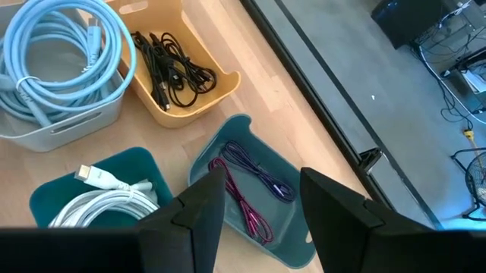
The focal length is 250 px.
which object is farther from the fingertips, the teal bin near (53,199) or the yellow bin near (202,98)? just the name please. yellow bin
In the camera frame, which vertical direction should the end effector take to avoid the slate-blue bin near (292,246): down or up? up
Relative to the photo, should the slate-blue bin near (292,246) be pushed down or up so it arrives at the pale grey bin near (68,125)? up
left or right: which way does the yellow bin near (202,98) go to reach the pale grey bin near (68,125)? left
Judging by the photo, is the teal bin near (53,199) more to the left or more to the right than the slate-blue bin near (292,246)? left
